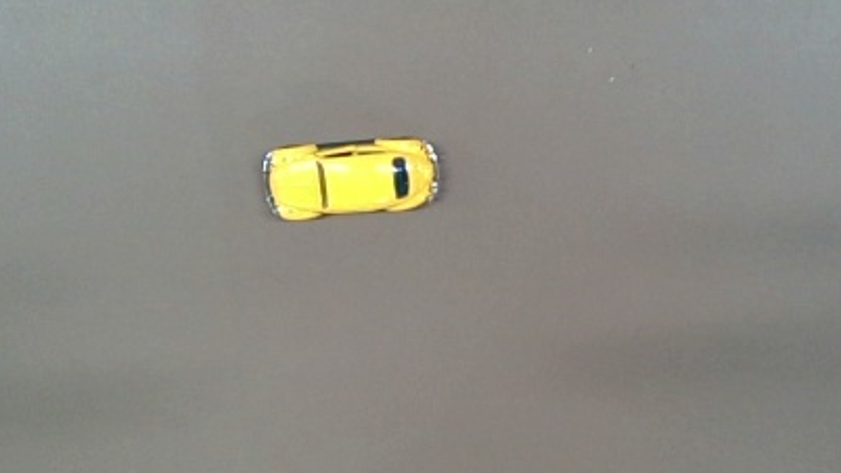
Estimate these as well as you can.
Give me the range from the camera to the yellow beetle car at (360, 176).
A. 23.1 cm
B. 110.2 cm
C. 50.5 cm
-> C
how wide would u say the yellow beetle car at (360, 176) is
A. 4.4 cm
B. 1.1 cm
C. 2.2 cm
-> A
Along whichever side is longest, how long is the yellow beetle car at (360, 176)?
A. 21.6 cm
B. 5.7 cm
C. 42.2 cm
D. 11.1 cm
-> D
